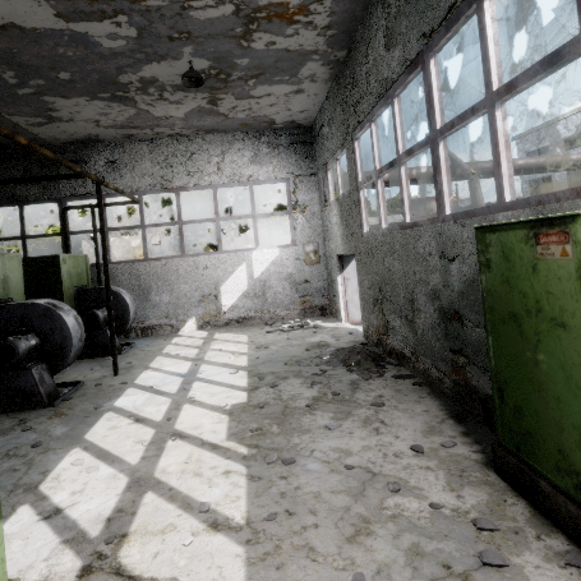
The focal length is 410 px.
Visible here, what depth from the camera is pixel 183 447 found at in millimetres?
5563

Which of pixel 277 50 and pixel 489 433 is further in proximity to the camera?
pixel 277 50

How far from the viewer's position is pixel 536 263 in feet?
10.9

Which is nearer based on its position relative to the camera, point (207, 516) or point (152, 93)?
point (207, 516)

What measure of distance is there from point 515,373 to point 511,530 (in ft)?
4.04

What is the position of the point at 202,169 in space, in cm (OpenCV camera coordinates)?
(-316, -436, 1405)

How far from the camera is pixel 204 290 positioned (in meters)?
14.4

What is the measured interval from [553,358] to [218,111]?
37.1 ft

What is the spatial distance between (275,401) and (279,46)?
727cm

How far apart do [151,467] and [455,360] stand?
13.9 ft

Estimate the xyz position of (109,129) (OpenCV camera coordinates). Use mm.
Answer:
(-5836, -5189, 12412)

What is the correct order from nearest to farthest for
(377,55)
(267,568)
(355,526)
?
1. (267,568)
2. (355,526)
3. (377,55)

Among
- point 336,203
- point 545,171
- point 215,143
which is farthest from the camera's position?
point 545,171

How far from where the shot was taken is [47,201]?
44.8ft

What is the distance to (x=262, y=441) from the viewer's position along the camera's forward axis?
555cm

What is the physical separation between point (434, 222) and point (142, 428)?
5329mm

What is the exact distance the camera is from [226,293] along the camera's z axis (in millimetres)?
14528

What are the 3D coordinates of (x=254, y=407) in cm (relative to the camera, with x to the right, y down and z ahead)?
(-59, 183, 673)

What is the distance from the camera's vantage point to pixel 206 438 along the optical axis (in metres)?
5.77

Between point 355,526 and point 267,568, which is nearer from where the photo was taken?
point 267,568

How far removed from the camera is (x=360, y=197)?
957 centimetres

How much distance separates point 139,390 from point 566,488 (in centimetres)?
702

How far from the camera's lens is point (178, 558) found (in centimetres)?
357
